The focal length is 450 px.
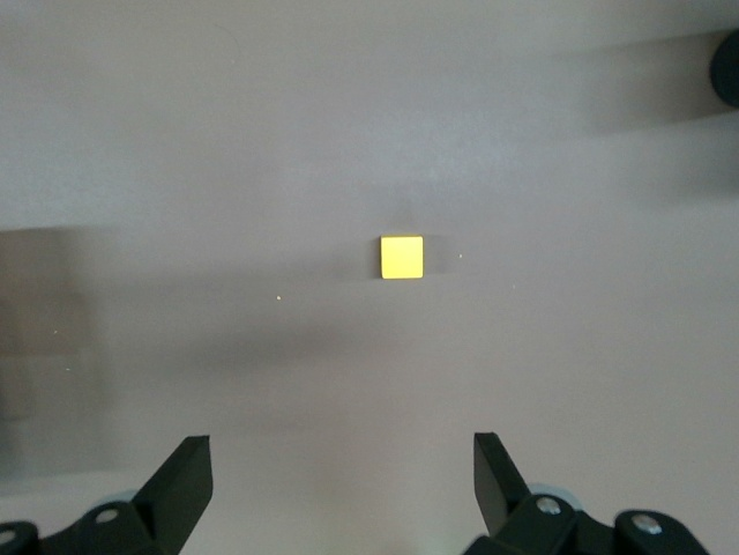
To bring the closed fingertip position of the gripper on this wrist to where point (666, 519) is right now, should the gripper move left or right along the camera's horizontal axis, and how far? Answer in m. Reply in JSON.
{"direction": "right", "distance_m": 0.074}

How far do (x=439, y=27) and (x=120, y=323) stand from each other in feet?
1.843

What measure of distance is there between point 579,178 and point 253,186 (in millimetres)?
414

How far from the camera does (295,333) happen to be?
60.5 cm

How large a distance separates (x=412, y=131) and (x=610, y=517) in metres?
0.620

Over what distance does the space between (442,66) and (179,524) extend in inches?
21.52

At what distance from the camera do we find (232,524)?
661mm

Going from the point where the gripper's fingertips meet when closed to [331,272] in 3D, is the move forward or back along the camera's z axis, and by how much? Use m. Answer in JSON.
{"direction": "forward", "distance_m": 0.425}

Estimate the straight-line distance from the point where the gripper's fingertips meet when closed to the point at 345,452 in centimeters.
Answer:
51.0

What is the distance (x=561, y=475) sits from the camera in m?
0.640

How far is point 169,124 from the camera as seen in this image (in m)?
0.556

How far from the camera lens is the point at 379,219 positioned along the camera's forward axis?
0.576m

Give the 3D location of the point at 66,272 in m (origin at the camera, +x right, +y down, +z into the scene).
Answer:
(-0.409, -0.009, 0.592)

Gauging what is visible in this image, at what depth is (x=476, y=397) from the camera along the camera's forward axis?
24.36 inches

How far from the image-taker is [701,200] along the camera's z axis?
566mm

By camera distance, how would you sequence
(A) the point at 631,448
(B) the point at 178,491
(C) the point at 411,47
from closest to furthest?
(B) the point at 178,491
(C) the point at 411,47
(A) the point at 631,448

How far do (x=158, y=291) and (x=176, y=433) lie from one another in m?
0.206

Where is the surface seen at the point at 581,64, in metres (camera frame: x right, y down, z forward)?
(0.254, -0.261, 0.538)

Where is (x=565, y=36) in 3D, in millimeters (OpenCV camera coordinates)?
(232, -292, 532)

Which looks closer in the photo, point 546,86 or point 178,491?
point 178,491

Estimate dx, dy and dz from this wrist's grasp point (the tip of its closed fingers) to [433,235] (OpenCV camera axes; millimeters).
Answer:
(90, -117, 415)

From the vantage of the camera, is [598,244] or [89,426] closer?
[598,244]

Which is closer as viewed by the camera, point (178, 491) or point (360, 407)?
point (178, 491)

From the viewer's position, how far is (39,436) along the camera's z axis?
25.11 inches

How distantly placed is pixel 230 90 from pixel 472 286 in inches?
15.50

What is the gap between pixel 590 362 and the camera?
23.92 inches

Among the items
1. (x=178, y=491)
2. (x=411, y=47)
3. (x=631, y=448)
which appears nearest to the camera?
(x=178, y=491)
